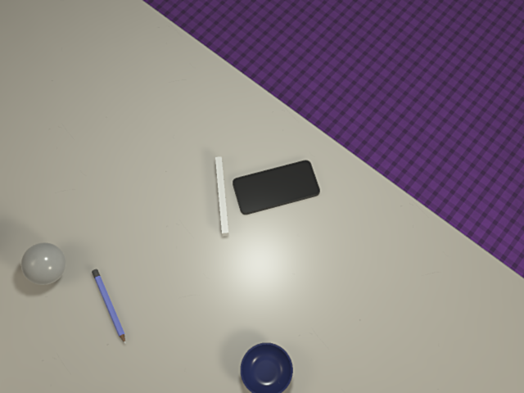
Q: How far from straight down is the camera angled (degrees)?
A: 20
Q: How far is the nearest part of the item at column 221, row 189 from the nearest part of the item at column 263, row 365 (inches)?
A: 7.3
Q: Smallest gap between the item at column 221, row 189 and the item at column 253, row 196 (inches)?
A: 0.6
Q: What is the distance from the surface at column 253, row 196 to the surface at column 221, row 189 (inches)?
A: 2.2
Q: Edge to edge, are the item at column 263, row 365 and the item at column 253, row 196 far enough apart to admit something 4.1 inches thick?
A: Yes
